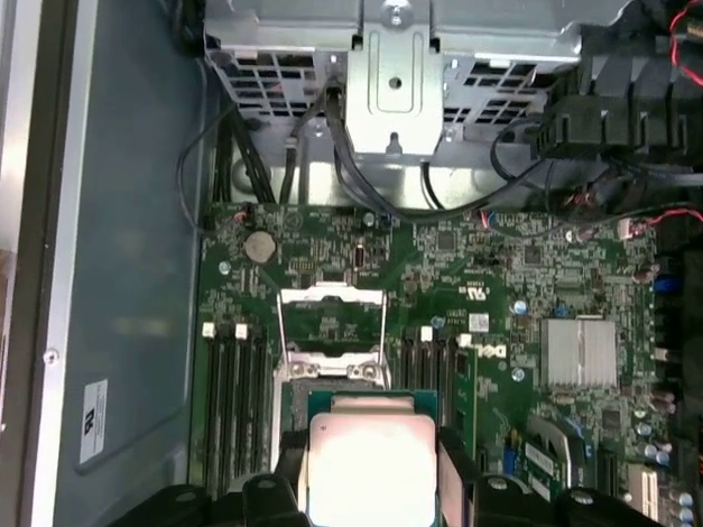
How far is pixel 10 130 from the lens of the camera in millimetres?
320

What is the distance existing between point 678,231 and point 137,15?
32.9cm

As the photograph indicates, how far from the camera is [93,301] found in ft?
0.537

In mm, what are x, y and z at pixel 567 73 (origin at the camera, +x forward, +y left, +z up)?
(235, -114, 100)

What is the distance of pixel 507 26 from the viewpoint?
22.5 cm

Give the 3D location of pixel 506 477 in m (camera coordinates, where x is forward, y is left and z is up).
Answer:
(0.111, -0.039, -0.054)

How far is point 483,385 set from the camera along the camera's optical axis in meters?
0.288

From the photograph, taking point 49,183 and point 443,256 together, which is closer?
point 49,183

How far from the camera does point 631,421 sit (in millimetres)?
287

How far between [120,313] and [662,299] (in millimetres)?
319

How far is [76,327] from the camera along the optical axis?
0.513ft

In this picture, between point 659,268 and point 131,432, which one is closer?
point 131,432

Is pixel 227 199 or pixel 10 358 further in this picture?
pixel 227 199

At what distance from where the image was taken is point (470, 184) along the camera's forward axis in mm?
315

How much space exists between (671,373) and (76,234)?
1.115ft

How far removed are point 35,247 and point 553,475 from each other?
24.8cm

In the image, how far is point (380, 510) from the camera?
0.146 meters
